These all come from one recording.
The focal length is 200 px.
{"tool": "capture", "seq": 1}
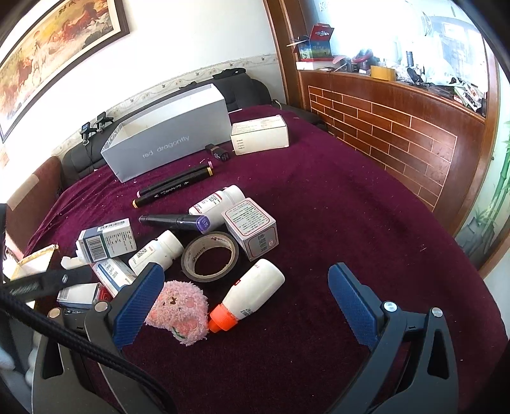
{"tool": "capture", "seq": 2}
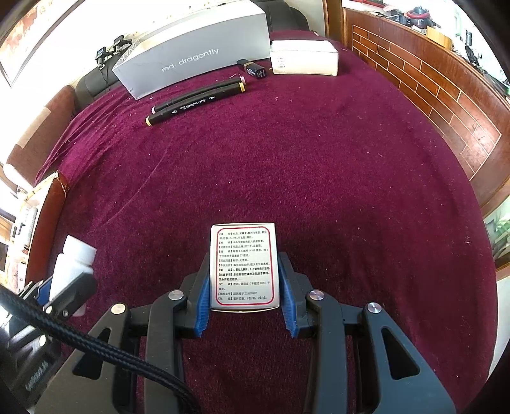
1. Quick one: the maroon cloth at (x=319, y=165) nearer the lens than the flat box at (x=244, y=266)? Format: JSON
{"result": false}
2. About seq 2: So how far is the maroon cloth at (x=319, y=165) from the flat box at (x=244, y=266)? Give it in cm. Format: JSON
{"result_cm": 10.6}
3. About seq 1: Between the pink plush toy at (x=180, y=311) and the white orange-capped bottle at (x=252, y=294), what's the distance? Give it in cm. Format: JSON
{"result_cm": 5.4}
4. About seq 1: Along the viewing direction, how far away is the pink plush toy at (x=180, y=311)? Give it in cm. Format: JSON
{"result_cm": 12.5}
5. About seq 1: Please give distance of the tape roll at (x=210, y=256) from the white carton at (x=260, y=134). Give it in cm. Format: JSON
{"result_cm": 22.5}
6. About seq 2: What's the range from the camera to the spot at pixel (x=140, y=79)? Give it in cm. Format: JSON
{"result_cm": 26.7}
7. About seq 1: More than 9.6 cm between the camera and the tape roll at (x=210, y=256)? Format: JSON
{"result": true}
